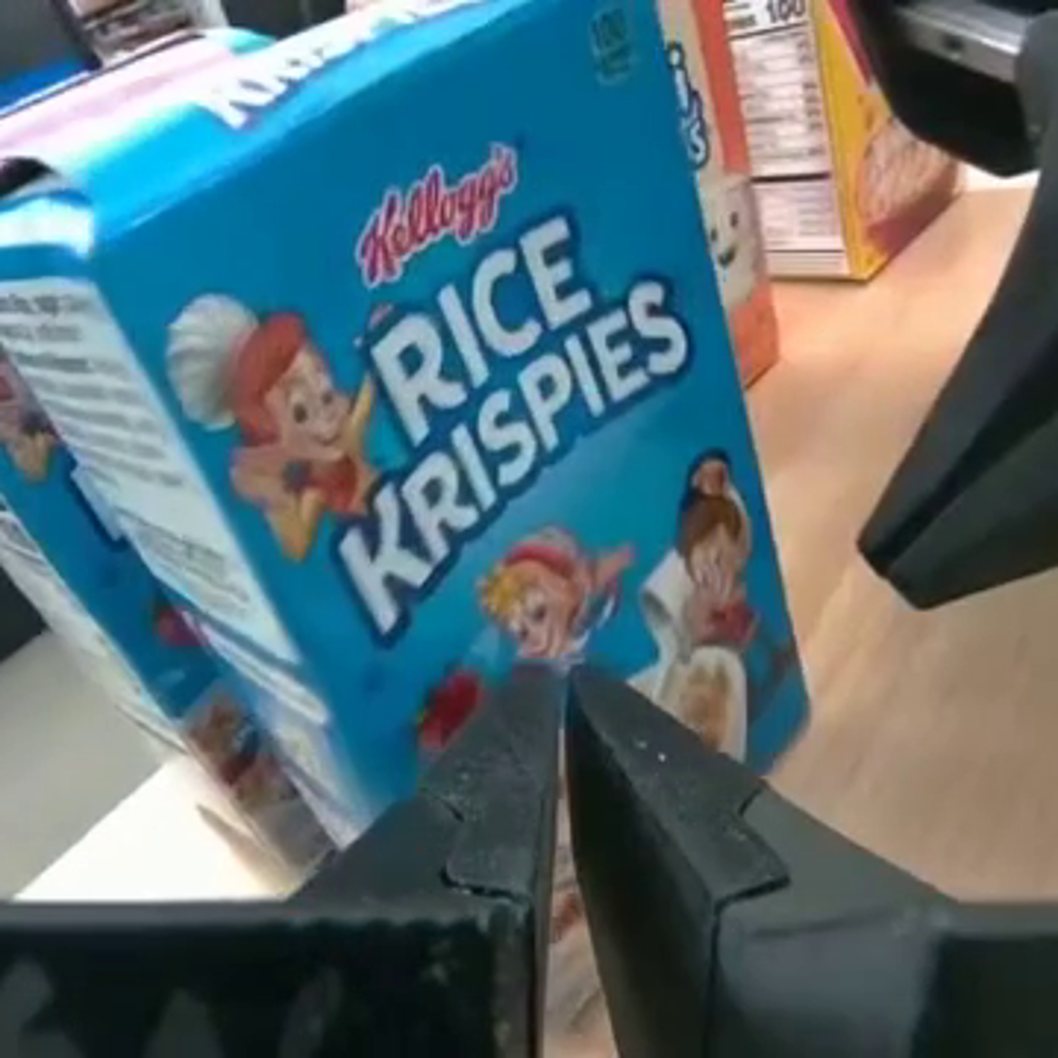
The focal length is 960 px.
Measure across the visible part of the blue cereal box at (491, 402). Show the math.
Real size ≈ 7.5 cm
Edges: (101, 491), (729, 348)
Size in pixels = √((729 − 101)² + (491 − 348)²) = 644 px
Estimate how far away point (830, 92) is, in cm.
25.2
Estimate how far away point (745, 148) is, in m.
0.232
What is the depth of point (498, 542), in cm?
10.4
